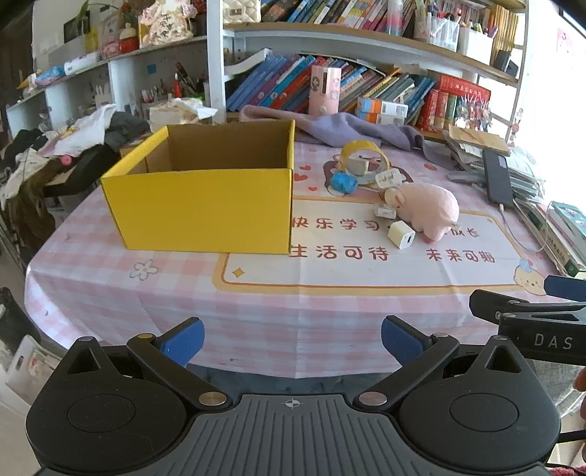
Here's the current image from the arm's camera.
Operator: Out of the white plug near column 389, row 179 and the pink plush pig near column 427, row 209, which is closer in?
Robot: pink plush pig
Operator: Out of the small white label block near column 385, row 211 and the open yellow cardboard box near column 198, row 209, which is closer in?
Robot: open yellow cardboard box
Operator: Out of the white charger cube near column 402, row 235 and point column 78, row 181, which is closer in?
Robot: white charger cube near column 402, row 235
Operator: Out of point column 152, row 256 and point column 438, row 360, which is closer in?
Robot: point column 438, row 360
